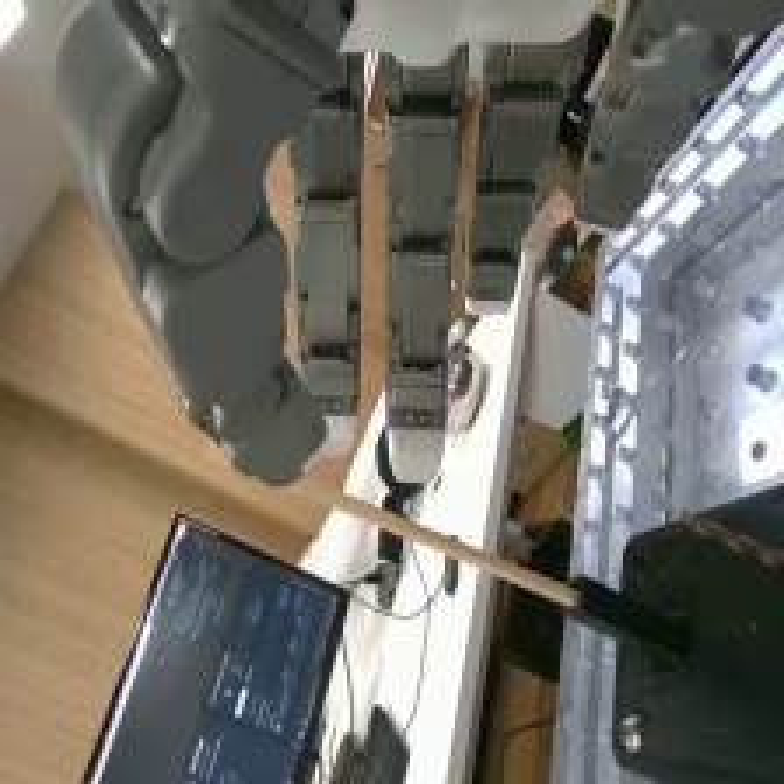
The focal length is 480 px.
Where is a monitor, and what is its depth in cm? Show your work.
Pixel: (225, 680)
Endpoints: (133, 649), (321, 716)
Size in pixels = √((321 − 133)² + (716 − 649)²) = 200 px
Physical size ≈ 32.5 cm
Depth = focal length × physical size / size in pixels = 480 × 32.5 / 200 = 78.0 cm
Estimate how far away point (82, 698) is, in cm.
220.6
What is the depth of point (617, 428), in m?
0.268
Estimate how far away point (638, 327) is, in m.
0.276
